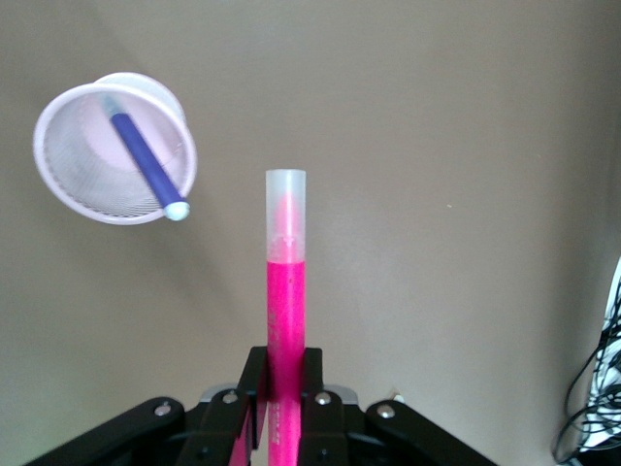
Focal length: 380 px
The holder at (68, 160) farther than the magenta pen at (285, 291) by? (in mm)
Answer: approx. 108mm
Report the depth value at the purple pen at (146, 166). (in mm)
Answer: approx. 245mm
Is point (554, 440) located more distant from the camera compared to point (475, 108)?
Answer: yes
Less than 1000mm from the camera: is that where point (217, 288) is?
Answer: yes
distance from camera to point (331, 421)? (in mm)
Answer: approx. 105mm
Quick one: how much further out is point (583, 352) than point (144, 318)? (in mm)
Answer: approx. 348mm
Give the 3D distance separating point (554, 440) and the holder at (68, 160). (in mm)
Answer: approx. 1148mm
